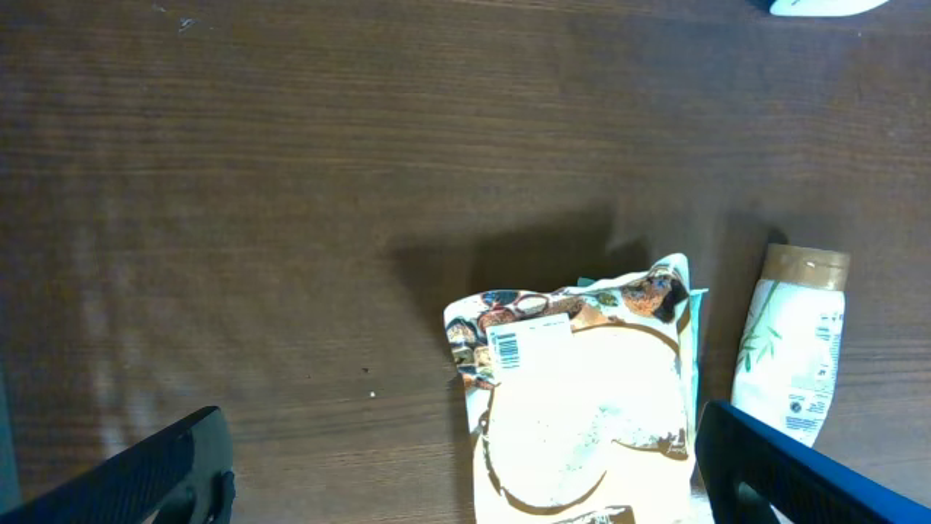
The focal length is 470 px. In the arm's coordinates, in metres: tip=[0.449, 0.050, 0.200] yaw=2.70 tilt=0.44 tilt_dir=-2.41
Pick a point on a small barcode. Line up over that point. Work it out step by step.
Small barcode: at (509, 354)
Spot straight below the gripper: (403, 299)
Gap right in the picture ≈ 0.060 m
Gap up in the picture ≈ -0.029 m
Picture right, in the arm's axes = (cos(yaw), sin(yaw)) = (cos(2.70), sin(2.70)) = (-0.904, 0.427)
Picture up, in the arm's axes = (-sin(yaw), cos(yaw)) = (-0.427, -0.904)
Move = gap right × picture right + gap up × picture up = 0.060 × (-0.904, 0.427) + (-0.029) × (-0.427, -0.904) = (-0.042, 0.052) m
Target = tip + move = (0.449, 0.050) + (-0.042, 0.052) = (0.407, 0.102) m
Distance to move = √((-0.042)² + 0.052²) = 0.067 m
Lined up already (within 0.02 m)? 0.067 ≥ 0.02, so no
